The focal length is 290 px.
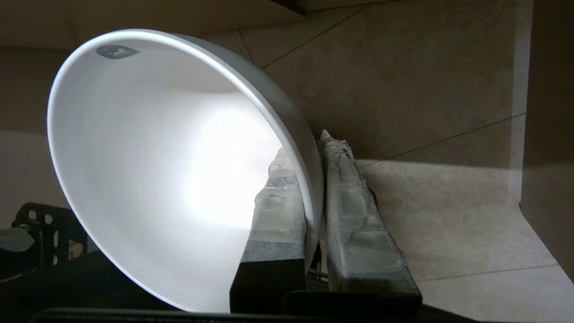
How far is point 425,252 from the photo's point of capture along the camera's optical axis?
72.6cm

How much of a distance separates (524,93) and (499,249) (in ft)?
1.140

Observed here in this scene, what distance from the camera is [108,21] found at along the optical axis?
0.545 metres

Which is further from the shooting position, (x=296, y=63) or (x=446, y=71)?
(x=296, y=63)

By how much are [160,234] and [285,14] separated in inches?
22.47

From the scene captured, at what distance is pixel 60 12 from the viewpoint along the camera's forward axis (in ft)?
1.546

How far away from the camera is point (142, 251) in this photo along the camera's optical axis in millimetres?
123

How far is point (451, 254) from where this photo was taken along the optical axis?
702 mm

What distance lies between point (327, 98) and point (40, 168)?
3.229 ft

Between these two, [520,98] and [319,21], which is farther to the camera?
[319,21]

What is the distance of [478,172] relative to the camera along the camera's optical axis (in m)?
0.634

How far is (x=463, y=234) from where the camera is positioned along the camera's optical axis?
0.680 metres

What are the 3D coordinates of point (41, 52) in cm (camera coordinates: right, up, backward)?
(-81.2, 36.7, -94.1)

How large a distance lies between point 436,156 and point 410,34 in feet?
0.907

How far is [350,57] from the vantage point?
26.89 inches

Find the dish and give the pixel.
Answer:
(148, 161)

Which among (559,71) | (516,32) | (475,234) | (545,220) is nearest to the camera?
(559,71)

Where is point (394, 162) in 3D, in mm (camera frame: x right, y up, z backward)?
(260, 3, -702)
